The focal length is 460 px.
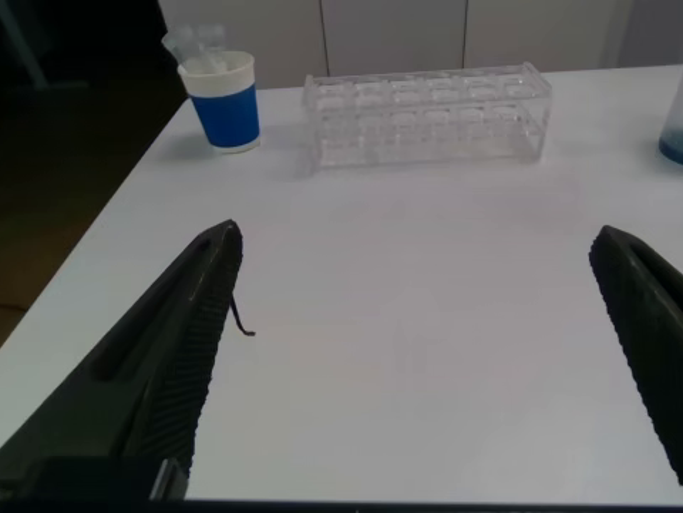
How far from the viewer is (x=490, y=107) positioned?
438 millimetres

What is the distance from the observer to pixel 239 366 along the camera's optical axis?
0.303 meters

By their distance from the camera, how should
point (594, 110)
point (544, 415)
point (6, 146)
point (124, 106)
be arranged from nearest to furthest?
point (544, 415)
point (594, 110)
point (6, 146)
point (124, 106)

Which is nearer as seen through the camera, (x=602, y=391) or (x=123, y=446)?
(x=123, y=446)

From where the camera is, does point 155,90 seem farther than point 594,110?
Yes

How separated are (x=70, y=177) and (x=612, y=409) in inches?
91.99

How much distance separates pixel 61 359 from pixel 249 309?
128mm

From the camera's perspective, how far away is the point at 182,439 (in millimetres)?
82

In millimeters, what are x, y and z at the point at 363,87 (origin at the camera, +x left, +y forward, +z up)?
(-23, 468, 172)

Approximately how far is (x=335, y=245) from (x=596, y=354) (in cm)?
20.9

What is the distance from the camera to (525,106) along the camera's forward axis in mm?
430

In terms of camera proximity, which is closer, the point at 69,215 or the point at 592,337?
the point at 592,337

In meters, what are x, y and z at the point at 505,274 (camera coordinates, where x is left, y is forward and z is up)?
(-0.125, 0.341, -0.013)

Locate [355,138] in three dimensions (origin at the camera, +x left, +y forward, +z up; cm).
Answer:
(-1.4, 46.0, 11.8)

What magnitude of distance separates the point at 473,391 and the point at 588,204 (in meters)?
0.226

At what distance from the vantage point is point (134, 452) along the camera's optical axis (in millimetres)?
67

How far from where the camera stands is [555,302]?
315 mm

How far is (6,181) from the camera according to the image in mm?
2135

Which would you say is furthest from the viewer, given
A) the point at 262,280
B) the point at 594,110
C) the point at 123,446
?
the point at 594,110

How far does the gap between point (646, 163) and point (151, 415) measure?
0.506 m

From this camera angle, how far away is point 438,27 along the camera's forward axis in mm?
1255

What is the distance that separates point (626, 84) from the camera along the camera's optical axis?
577 mm

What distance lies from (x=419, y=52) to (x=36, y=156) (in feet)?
6.396
